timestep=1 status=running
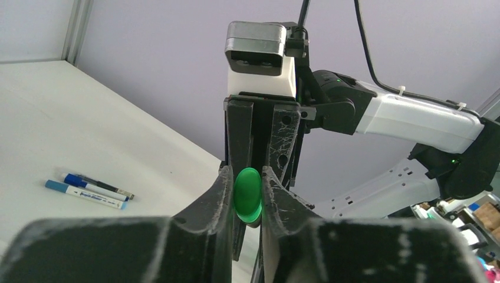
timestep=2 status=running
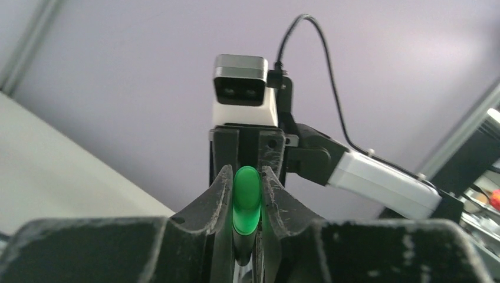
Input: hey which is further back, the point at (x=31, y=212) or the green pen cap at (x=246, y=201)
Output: The point at (x=31, y=212).
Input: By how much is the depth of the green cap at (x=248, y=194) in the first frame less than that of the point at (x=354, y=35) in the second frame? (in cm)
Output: 50.6 cm.
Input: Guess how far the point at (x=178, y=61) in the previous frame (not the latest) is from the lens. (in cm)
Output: 71.2 cm.
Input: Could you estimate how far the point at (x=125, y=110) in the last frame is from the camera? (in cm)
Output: 69.0 cm.
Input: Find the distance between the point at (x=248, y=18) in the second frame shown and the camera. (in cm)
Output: 64.1 cm.
